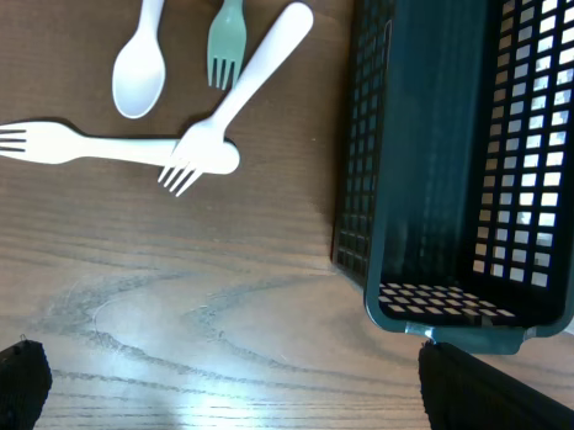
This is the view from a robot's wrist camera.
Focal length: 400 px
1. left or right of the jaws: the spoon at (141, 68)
Left, that's it.
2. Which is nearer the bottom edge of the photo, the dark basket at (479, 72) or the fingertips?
The fingertips are closer to the bottom edge than the dark basket at (479, 72).
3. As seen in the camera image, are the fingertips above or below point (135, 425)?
The fingertips appear above point (135, 425) in the camera image.
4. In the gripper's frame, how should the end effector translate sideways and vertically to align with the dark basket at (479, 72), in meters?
Shift 0.188 m right and 0.043 m up.
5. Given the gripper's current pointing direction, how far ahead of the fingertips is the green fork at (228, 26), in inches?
Around 9.0 in forward.
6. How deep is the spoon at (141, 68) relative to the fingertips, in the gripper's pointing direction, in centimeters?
20.6 cm forward.
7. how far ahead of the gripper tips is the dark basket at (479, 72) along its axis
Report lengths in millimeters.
247 mm or so.
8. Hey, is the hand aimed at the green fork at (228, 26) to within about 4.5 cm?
no
